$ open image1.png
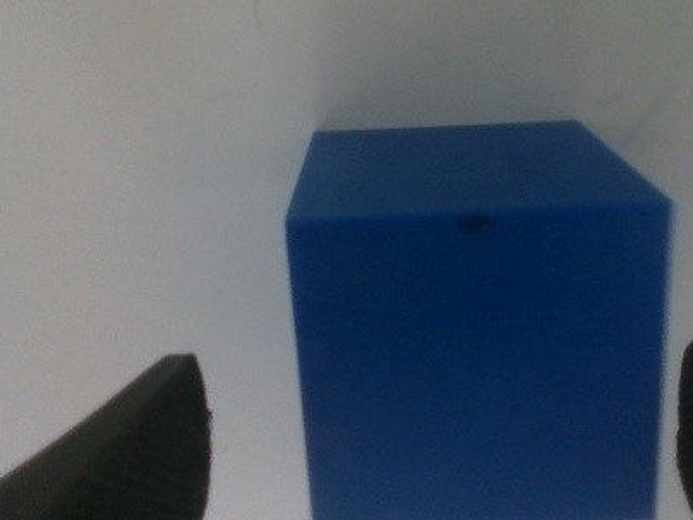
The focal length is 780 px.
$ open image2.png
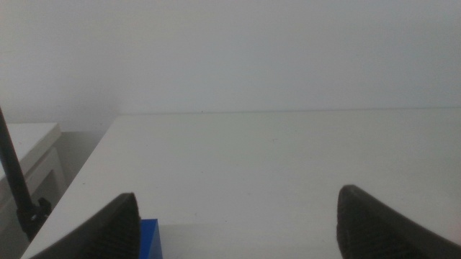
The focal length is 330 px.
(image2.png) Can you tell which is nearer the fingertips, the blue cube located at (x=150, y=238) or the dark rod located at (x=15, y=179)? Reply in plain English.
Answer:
The blue cube, it's closer.
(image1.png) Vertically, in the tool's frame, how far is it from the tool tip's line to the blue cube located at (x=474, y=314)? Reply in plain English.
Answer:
Shift 1.9 centimetres up to line up.
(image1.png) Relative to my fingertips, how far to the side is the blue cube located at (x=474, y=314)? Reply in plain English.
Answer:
Roughly 0.3 centimetres to the right.
